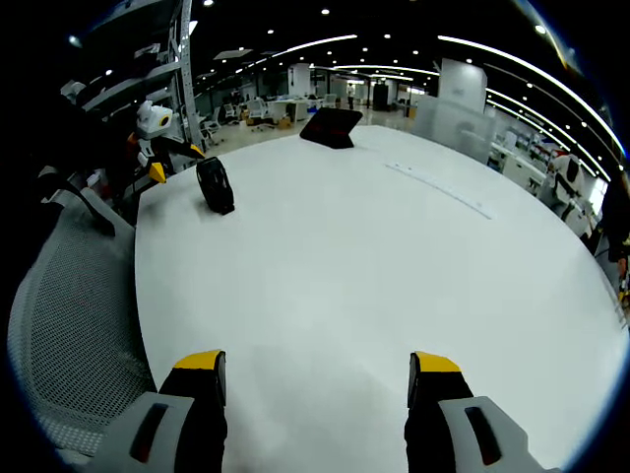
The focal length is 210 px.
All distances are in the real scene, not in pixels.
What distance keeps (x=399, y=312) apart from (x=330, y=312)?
6.9 cm

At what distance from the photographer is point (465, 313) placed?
0.181 meters

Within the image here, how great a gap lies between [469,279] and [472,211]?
0.200 m

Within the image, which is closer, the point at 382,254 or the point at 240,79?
the point at 382,254

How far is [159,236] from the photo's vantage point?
278 millimetres

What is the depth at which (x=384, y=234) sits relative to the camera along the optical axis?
0.900 feet

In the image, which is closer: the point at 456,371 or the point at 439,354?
the point at 456,371

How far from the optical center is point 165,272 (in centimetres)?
22.4

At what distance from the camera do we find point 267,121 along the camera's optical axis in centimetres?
393.8

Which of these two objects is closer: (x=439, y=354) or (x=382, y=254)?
(x=439, y=354)

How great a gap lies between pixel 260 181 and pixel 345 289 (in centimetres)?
28.9

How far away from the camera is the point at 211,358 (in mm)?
81

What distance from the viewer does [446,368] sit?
72 millimetres

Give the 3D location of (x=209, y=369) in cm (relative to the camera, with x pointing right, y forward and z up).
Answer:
(-4.8, 7.3, -5.3)

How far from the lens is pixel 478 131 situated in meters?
0.708

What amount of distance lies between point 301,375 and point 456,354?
0.147 m

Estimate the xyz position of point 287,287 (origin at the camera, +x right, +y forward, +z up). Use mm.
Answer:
(-31, 214, -38)
